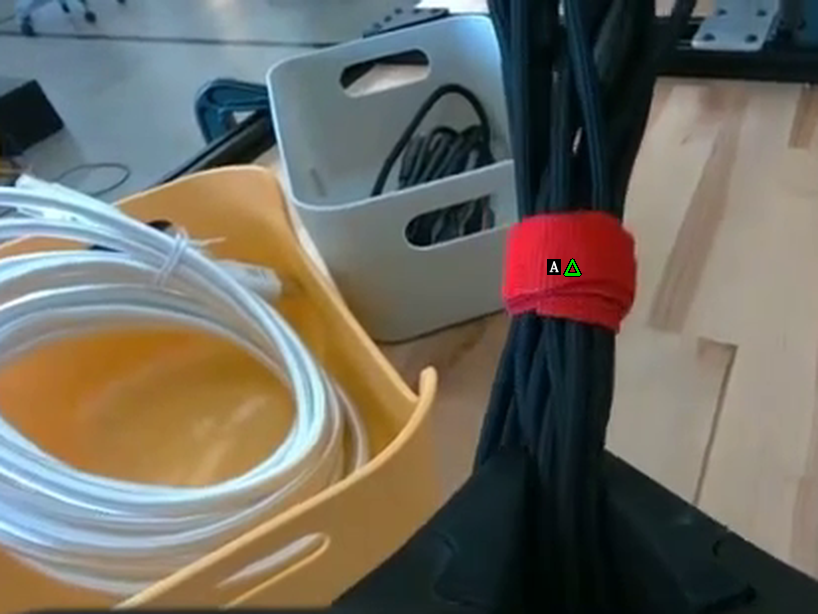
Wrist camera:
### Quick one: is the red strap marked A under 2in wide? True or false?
true

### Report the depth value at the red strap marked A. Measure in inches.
3.6in

